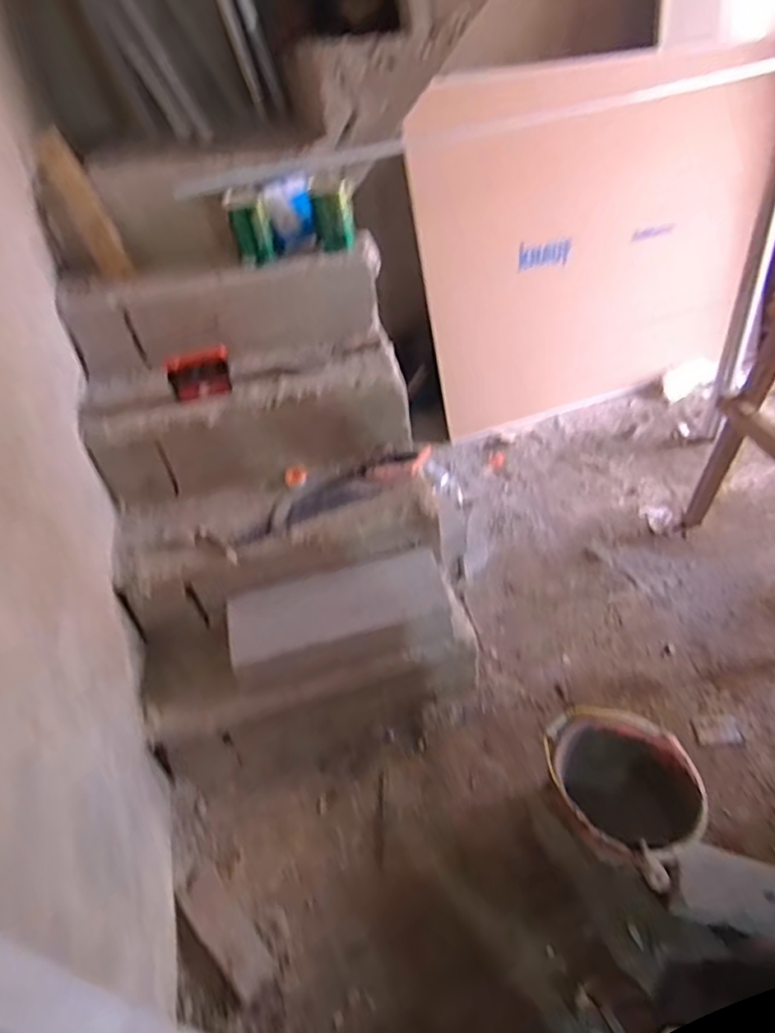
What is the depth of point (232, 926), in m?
1.184
